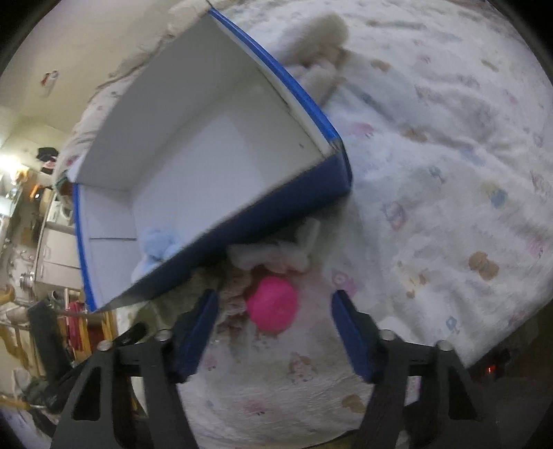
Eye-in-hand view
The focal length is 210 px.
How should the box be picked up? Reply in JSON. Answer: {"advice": "Grip one of its thin walls at the rim, and lift slowly without crushing it."}
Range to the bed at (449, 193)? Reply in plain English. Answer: The distance between the lens and the bed at (449, 193) is 13.2 cm.
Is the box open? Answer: Yes, it's open.
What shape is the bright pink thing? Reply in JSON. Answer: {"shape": "round"}
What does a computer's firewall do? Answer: Filters network traffic
